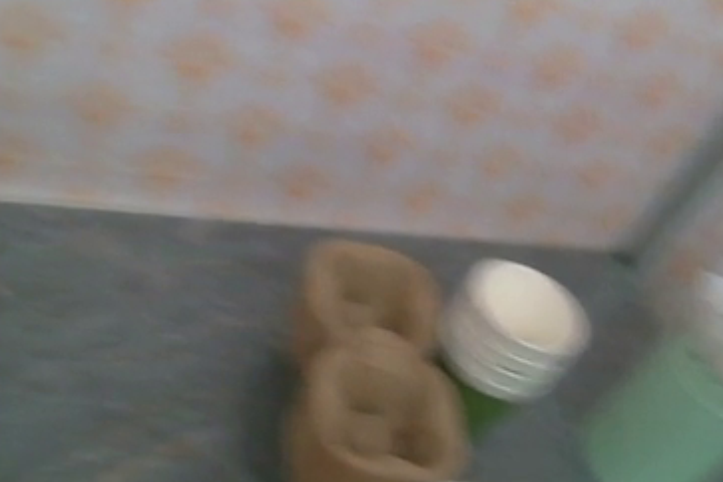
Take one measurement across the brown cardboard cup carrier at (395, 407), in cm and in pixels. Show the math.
Physical size ≈ 12.4 cm
Endpoints: (288, 432), (457, 393)
Size in pixels = √((457 - 288)² + (432 - 393)²) = 173 px
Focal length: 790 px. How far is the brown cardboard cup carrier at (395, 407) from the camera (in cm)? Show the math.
Distance = focal length × physical size / size in pixels = 790 × 12.4 / 173 = 56.6 cm
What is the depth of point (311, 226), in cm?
85.2
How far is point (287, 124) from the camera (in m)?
0.755
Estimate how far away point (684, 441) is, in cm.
64.4
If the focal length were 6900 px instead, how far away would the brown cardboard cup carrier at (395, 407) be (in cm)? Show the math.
Distance = focal length × physical size / size in pixels = 6900 × 12.4 / 173 = 494.6 cm
